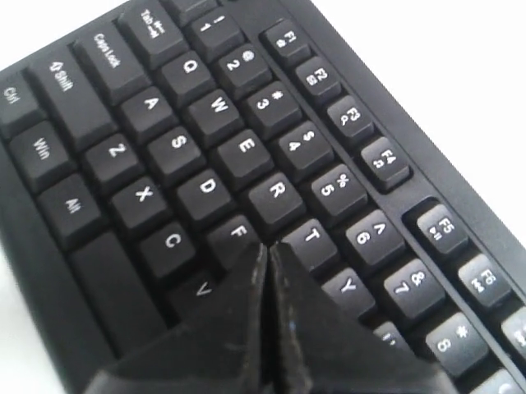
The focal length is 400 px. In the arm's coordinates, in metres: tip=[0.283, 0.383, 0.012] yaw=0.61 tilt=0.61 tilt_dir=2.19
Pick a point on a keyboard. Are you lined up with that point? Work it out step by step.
Keyboard: at (179, 133)
Spot straight below the gripper: (267, 293)
Gap right in the image ≈ -0.031 m
Gap up in the image ≈ 0.053 m
Image right, in the arm's axes = (cos(yaw), sin(yaw)) = (cos(0.61), sin(0.61)) = (0.820, 0.573)
Image up, in the arm's axes = (-sin(yaw), cos(yaw)) = (-0.573, 0.820)
Move = gap right * image right + gap up * image up = -0.031 * (0.820, 0.573) + 0.053 * (-0.573, 0.820) = (-0.056, 0.026) m
Goal = tip + move = (0.283, 0.383) + (-0.056, 0.026) = (0.227, 0.409) m
Distance to move = sqrt((-0.056)^2 + 0.026^2) = 0.062 m
Lined up (within 0.02 m)? 0.062 >= 0.02, so no
